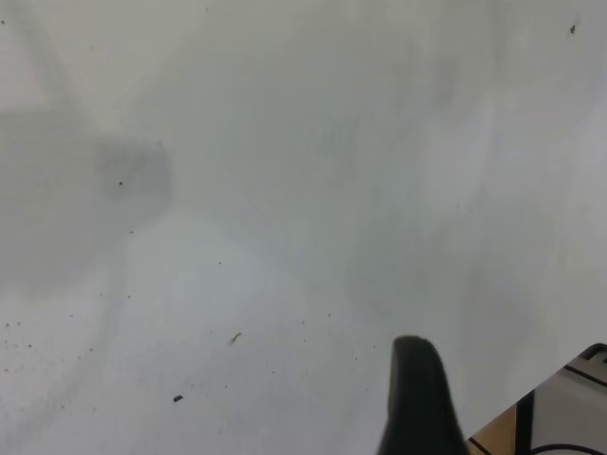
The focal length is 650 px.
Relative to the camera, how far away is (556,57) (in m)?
0.366

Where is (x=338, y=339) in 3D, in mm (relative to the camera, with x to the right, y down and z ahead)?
(17, 54, 312)

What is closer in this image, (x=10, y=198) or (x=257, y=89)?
(x=10, y=198)

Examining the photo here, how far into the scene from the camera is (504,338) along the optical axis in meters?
0.416

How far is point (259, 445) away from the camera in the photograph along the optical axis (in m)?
0.297

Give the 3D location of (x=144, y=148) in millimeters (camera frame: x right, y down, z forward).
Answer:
(-54, -27, 223)

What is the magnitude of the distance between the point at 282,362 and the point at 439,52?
0.521 ft

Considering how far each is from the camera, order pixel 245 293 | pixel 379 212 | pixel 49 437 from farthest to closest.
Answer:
1. pixel 379 212
2. pixel 245 293
3. pixel 49 437

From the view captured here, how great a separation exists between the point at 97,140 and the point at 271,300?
0.104 metres

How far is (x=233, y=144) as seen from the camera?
245mm

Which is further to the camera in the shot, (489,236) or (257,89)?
(489,236)

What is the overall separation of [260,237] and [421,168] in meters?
0.097

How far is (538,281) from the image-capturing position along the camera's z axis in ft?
1.390

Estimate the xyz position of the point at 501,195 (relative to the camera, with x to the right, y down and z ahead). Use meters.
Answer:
(0.111, -0.018, 0.369)

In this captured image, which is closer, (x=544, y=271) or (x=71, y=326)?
(x=71, y=326)

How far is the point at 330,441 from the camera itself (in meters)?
0.330

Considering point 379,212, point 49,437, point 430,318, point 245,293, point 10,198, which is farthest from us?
point 430,318

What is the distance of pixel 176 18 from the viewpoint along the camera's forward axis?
0.218m

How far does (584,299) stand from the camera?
47.6 cm

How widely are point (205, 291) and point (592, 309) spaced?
347 mm

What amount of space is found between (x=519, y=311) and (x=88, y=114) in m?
0.309

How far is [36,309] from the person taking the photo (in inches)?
8.41

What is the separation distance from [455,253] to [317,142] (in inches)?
4.90
